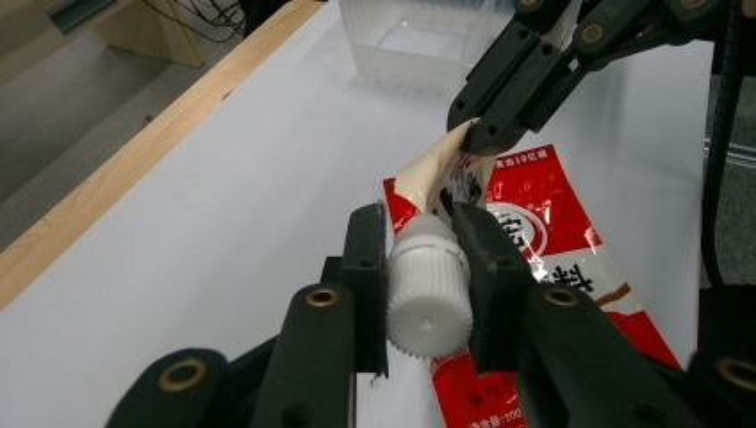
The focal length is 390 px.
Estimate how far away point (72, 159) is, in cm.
133.5
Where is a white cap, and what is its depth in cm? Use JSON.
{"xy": [428, 314], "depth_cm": 8.1}
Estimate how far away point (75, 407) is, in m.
0.27
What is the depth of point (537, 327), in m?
0.07
